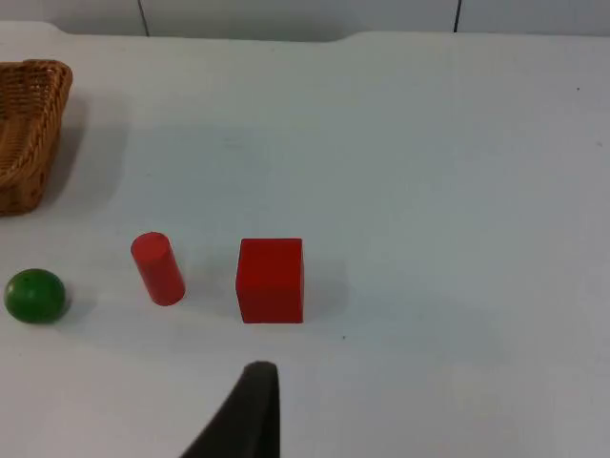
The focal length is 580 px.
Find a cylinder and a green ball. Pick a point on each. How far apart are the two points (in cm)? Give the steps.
Cylinder: at (151, 248), depth: about 43.2 cm
Green ball: at (34, 293), depth: about 43.7 cm
Difference in the image plane: about 9.3 cm
Depth difference = 43.7 - 43.2 = 0.5 cm
Total distance = sqrt(difference in the image plane^2 + depth difference^2) = sqrt(9.3^2 + 0.5^2) = 9.3 cm
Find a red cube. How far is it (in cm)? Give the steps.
Location: (270, 267)
Edges: (269, 239), (269, 322)
Span in pixels = 322 - 239 = 83 px
Physical span: about 6.6 cm
Distance from the camera = focal length * physical span / span in pixels = 580 * 6.6 / 83 = 46.1 cm
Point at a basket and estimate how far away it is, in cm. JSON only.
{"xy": [34, 86], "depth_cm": 61.1}
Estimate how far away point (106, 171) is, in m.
0.580
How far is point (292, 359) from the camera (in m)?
0.433
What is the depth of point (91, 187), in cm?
56.5
